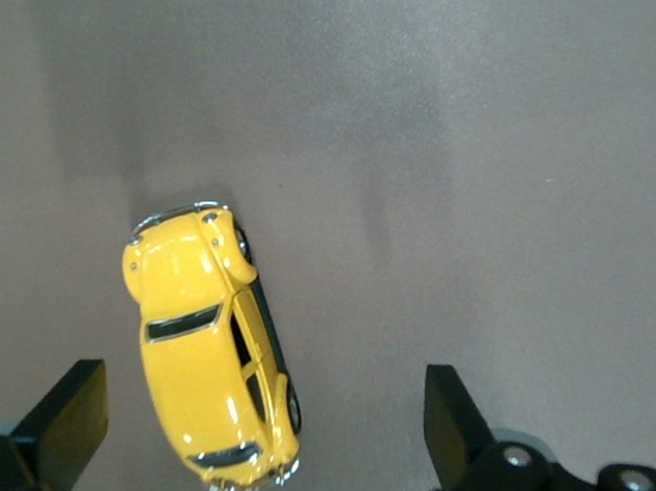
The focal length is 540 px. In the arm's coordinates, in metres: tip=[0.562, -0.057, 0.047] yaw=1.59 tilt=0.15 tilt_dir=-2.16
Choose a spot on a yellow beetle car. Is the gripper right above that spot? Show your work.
Yellow beetle car: at (227, 406)
Where the gripper would land: (292, 341)
Gap right in the image ≈ -0.018 m
Gap up in the image ≈ -0.014 m
Image right, in the arm's axes = (cos(yaw), sin(yaw)) = (cos(1.59), sin(1.59)) = (-0.019, 1.000)
Image up, in the arm's axes = (-sin(yaw), cos(yaw)) = (-1.000, -0.019)
Move = gap right * image right + gap up * image up = -0.018 * (-0.019, 1.000) + (-0.014) * (-1.000, -0.019) = (0.014, -0.018) m
New position = tip + move = (0.562, -0.057) + (0.014, -0.018) = (0.576, -0.075) m
Distance to move = sqrt(0.014^2 + (-0.018)^2) = 0.023 m
Lined up (within 0.02 m)? 0.023 >= 0.02, so no
